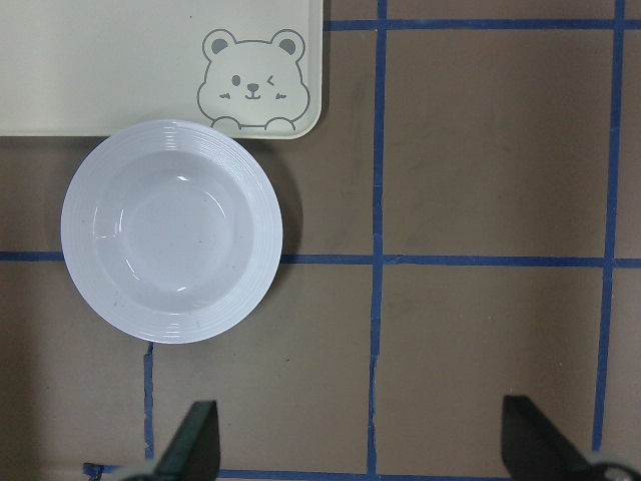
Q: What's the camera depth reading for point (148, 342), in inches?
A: 19.8 inches
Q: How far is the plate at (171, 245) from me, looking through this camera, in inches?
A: 19.3 inches
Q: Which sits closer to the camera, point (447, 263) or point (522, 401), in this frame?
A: Point (522, 401)
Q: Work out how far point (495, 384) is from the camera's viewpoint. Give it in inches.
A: 19.4 inches
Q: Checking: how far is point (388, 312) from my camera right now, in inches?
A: 19.3 inches
